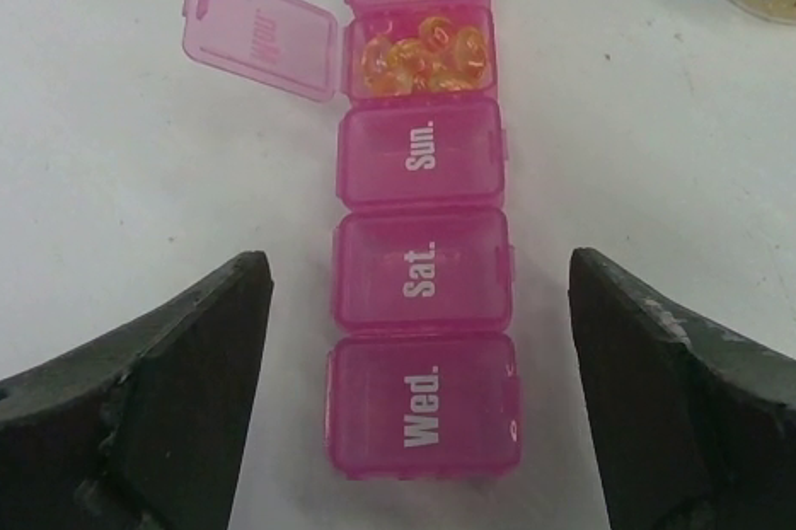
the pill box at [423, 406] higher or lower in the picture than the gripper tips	lower
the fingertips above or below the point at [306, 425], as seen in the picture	above
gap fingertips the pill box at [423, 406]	0.031 metres
